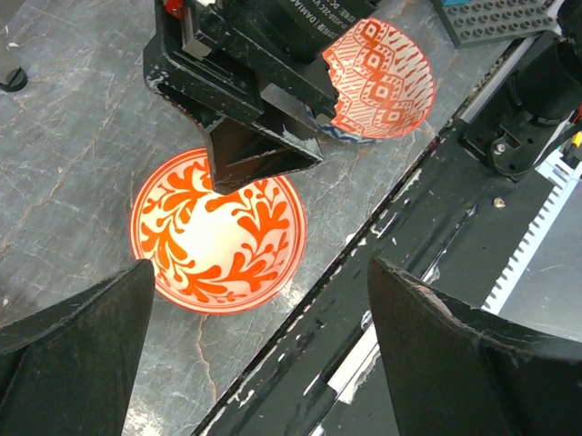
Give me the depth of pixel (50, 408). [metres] 0.073 m
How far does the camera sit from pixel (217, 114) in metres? 0.175 m
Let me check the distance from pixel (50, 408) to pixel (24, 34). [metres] 0.374 m
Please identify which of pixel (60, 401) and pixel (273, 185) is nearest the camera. Pixel (60, 401)
